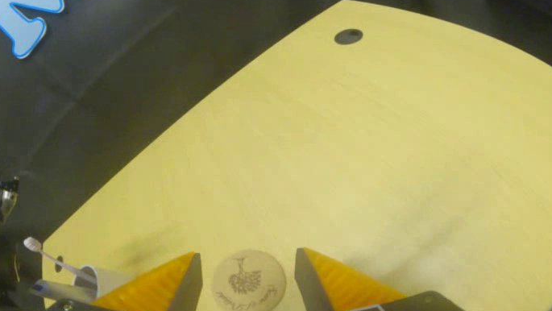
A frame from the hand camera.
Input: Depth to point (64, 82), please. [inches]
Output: 15.8 inches.
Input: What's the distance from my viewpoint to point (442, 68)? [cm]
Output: The camera is 30.0 centimeters from point (442, 68).
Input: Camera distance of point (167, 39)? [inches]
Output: I'd estimate 18.0 inches.
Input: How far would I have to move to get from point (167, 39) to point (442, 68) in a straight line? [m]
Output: The distance is about 0.514 meters.
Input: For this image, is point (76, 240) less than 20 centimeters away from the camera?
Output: no
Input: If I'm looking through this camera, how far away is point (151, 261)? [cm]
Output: Point (151, 261) sits about 33.1 centimeters away.
